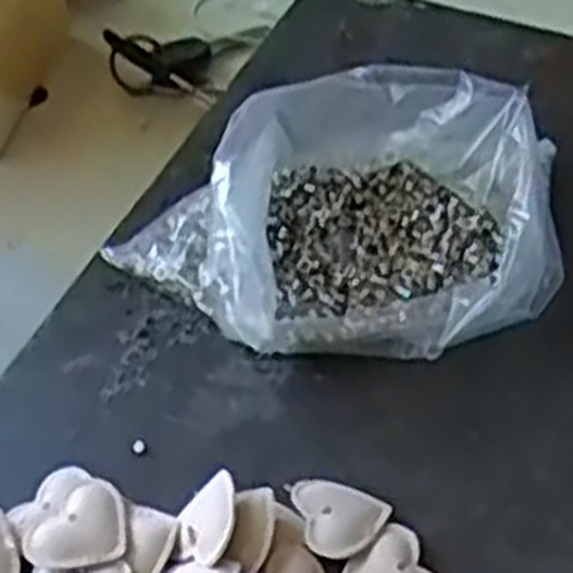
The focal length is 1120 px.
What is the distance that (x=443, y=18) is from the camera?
1.730ft

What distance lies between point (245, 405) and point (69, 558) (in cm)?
8.3

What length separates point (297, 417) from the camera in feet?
1.265

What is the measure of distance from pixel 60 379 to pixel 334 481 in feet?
0.354

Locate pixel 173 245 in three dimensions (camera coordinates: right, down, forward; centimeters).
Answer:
(-4.3, -1.5, 43.0)

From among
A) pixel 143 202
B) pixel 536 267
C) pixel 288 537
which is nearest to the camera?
pixel 288 537

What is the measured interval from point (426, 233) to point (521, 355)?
0.196 ft

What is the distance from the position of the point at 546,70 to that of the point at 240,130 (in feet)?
0.520

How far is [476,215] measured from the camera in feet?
1.400

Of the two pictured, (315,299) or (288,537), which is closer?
(288,537)

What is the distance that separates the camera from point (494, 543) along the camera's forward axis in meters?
0.350

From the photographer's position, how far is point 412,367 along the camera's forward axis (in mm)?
393

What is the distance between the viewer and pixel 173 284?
0.423 metres

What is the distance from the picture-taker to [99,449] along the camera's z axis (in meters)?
0.381

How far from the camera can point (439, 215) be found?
1.410ft

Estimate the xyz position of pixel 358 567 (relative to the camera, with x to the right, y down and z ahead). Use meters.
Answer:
(0.022, 0.087, 0.340)

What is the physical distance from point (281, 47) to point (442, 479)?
250mm

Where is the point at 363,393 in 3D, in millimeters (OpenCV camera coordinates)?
(27, 38, 391)

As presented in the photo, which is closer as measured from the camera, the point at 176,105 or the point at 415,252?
the point at 415,252

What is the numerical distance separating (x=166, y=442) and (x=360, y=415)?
6.7 centimetres

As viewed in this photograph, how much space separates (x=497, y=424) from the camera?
0.382 m

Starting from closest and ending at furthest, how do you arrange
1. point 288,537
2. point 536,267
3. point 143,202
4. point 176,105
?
point 288,537, point 536,267, point 143,202, point 176,105

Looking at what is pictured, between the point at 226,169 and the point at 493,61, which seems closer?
the point at 226,169
